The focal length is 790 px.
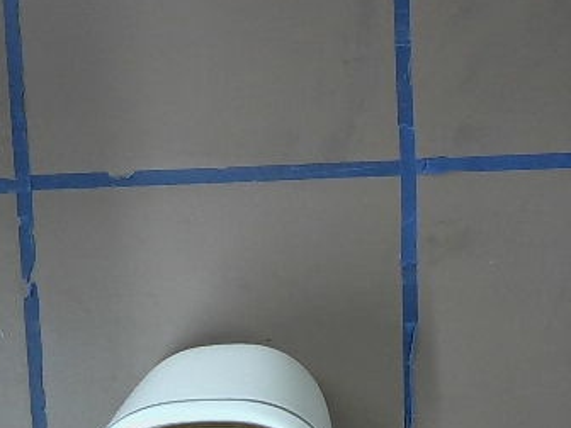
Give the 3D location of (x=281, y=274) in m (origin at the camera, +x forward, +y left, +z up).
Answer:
(0.504, 0.003, -0.039)

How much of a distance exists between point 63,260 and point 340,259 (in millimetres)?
176

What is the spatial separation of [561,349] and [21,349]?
0.349m

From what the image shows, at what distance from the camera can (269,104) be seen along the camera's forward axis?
19.22 inches

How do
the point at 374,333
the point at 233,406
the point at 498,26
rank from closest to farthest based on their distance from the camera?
the point at 233,406 → the point at 498,26 → the point at 374,333

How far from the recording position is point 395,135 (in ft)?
1.605

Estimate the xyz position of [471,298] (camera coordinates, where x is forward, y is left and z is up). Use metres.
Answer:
(0.504, -0.120, -0.054)

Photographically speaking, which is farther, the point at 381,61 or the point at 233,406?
the point at 381,61

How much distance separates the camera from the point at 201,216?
50.0 centimetres

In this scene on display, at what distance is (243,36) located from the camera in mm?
483

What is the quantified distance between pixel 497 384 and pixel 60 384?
0.931 ft

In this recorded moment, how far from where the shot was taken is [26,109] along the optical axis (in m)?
0.491

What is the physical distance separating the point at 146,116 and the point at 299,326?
16.6cm

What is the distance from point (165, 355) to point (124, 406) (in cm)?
8.1

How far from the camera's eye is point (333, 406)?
1.695 feet

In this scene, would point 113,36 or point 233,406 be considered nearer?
point 233,406

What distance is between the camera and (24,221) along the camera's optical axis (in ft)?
1.647

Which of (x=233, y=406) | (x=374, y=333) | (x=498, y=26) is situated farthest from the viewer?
(x=374, y=333)

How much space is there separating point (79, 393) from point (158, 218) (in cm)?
12.7

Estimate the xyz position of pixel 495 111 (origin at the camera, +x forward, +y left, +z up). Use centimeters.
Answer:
(48.6, -13.1, 6.4)

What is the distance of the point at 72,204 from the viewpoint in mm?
500

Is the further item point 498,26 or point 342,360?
point 342,360

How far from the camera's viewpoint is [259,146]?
1.616 feet
